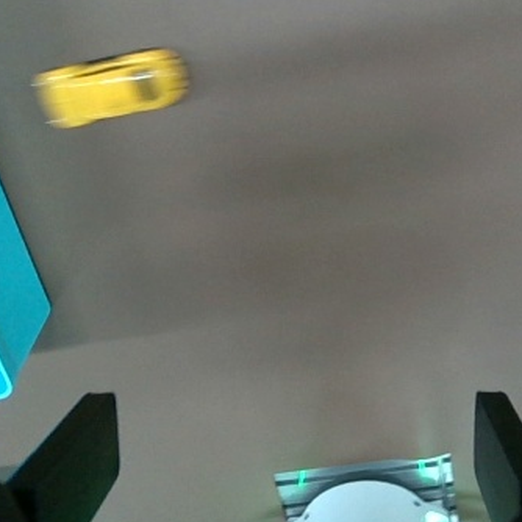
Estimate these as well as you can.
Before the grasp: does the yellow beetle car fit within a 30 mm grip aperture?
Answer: no
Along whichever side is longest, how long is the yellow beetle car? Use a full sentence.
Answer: The longest side of the yellow beetle car is approximately 125 mm.
